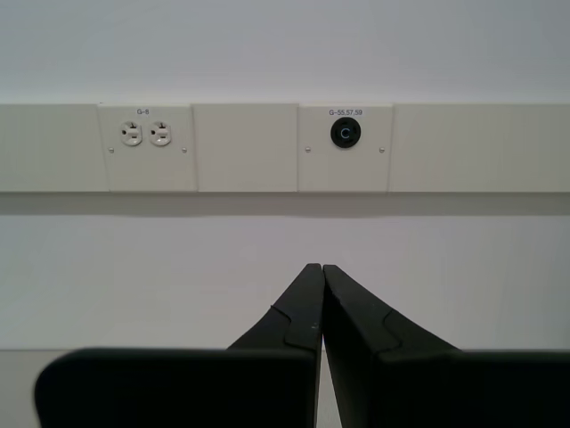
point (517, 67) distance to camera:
490 millimeters.
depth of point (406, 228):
554 millimeters.
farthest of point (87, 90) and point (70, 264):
Point (70, 264).
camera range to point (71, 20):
460 millimeters.
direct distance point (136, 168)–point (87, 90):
129 millimeters.
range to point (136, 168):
485 millimeters.
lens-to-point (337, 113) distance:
465 millimeters.
